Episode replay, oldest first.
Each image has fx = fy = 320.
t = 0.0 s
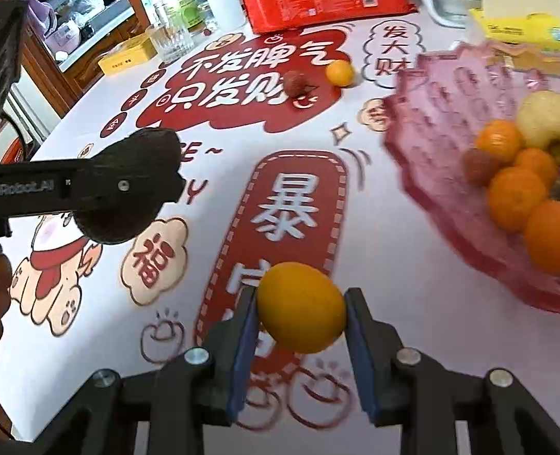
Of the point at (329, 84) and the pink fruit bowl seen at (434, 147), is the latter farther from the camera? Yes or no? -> No.
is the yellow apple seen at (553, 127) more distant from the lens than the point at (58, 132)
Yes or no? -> No.
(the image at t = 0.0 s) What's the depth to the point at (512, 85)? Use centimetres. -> Approximately 22.0 cm.
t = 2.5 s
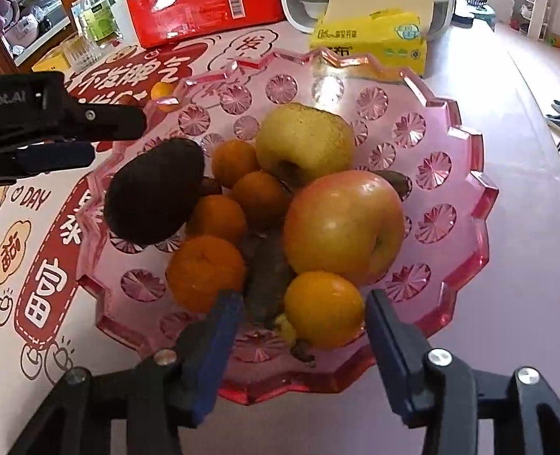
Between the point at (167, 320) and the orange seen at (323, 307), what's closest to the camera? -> The orange seen at (323, 307).
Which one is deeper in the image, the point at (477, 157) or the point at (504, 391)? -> The point at (477, 157).
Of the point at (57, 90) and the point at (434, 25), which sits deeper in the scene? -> The point at (434, 25).
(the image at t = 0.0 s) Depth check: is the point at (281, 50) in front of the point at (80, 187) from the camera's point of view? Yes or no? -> No.
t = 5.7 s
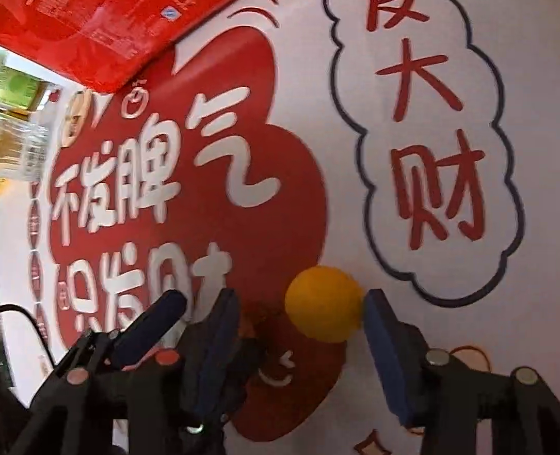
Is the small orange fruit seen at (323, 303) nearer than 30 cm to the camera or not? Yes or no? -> Yes.
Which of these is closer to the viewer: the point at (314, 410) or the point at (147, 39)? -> The point at (314, 410).
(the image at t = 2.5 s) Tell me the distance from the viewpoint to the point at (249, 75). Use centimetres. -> Approximately 26.6 cm.
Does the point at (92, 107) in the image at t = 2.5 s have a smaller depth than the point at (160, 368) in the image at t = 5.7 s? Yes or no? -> No.
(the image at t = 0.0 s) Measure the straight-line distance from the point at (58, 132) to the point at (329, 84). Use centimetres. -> Approximately 62.2 cm.
